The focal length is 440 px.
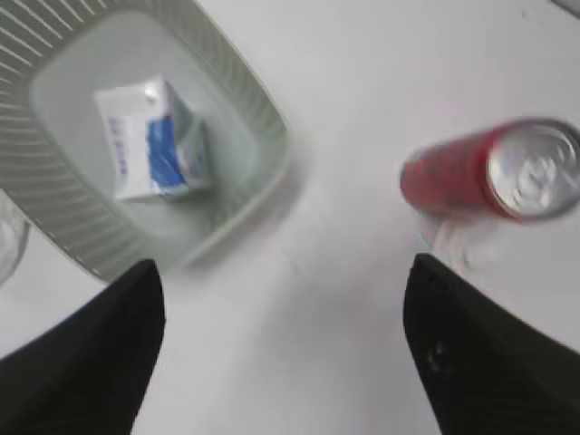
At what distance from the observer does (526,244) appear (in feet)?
1.145

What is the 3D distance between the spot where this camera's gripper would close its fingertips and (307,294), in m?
0.226

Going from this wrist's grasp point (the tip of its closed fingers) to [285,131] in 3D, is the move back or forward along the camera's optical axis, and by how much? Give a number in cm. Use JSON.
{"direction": "forward", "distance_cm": 14.2}

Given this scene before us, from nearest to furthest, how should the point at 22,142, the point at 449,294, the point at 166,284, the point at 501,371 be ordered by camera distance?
the point at 501,371 < the point at 449,294 < the point at 22,142 < the point at 166,284

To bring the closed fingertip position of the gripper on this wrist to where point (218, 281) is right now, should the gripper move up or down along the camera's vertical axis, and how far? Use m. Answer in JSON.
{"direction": "down", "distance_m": 0.036}

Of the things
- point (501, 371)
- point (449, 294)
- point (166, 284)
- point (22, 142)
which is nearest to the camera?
point (501, 371)

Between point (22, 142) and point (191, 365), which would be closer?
point (22, 142)

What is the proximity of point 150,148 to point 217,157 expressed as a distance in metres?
0.089

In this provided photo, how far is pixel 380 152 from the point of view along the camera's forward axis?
1.126 feet

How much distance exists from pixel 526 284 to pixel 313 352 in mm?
175

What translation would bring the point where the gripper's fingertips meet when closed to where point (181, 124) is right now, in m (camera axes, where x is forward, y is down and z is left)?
(0.153, -0.072, 0.067)

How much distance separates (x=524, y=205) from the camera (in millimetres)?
204

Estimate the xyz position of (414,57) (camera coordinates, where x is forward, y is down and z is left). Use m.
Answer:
(0.344, -0.110, -0.094)

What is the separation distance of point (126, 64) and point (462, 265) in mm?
295

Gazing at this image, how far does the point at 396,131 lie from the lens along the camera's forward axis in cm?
34.4

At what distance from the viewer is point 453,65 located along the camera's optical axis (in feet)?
1.132

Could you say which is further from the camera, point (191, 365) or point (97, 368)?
point (191, 365)

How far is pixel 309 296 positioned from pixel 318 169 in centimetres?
9.8

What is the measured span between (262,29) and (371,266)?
200 mm

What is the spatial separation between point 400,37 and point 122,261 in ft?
0.854

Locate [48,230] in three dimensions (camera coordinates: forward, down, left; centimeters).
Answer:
(26.6, 1.8, 14.4)

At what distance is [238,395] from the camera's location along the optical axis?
0.342 m

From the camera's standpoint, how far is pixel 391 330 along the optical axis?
34.5 cm

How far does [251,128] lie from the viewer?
0.336m

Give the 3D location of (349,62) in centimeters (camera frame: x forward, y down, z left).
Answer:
(34.2, -10.6, -4.4)

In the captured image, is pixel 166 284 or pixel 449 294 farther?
pixel 166 284

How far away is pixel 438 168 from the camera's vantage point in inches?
10.48
